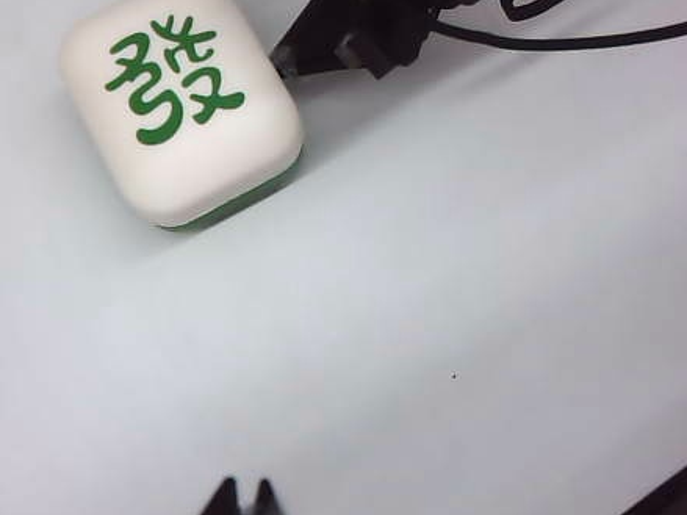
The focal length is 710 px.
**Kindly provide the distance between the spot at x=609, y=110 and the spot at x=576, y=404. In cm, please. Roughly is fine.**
Close to 15 cm.

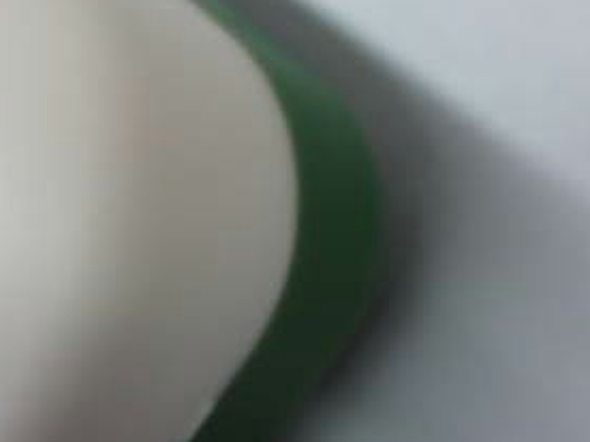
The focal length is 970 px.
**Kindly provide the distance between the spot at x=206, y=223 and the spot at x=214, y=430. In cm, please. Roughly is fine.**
Close to 3 cm.

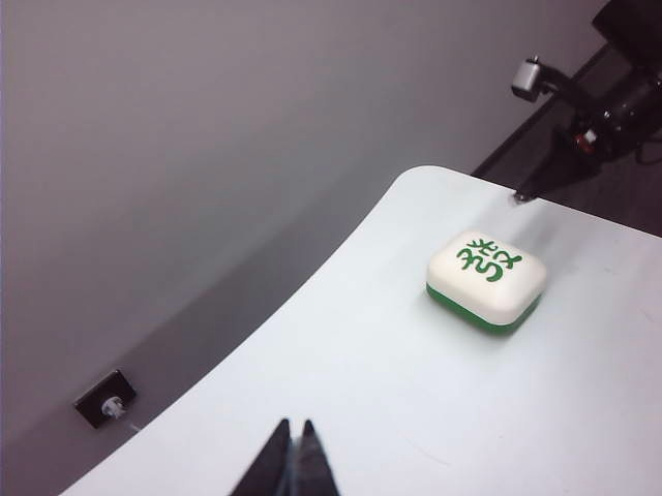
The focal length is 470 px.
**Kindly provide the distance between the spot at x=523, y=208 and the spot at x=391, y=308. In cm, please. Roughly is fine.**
Close to 24 cm.

